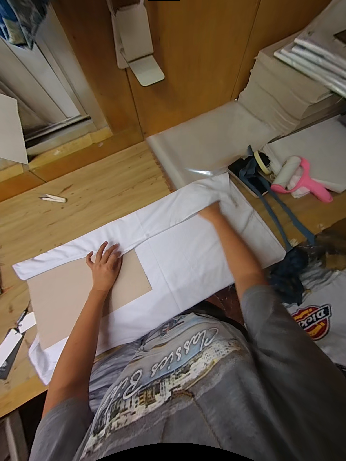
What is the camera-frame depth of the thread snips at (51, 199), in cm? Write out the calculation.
Edges: (39, 196), (67, 201)
Actual size across the view ~ 9.9 cm
Apparent size = sqrt((67 - 39)**2 + (201 - 196)**2) = 28 px
Focal length ~ 150 px
Distance = focal length * actual size / apparent size = 150 * 9.9 / 28 = 53.0 cm
